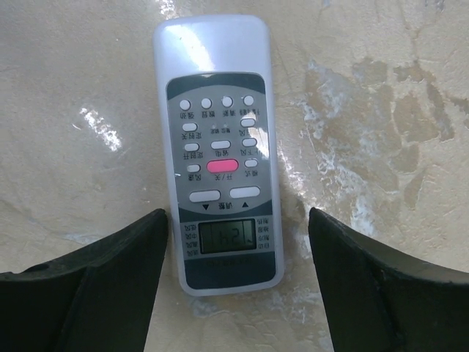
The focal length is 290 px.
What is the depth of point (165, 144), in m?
0.133
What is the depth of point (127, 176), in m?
0.148
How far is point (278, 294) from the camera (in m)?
0.164
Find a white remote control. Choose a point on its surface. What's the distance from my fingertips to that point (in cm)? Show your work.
Where the fingertips would meet: pixel (237, 215), depth ≈ 14.9 cm
White remote control: pixel (212, 59), depth ≈ 12.9 cm
Forward = object depth − fingertip depth = 12.9 − 14.9 = -2.0 cm
Right of the fingertips ≈ -1.1 cm
Down from the fingertips ≈ -7.2 cm
Straight-line distance = √(forward² + right² + down²) = √((-2.0)² + (-1.1)² + (-7.2)²) = 7.6 cm
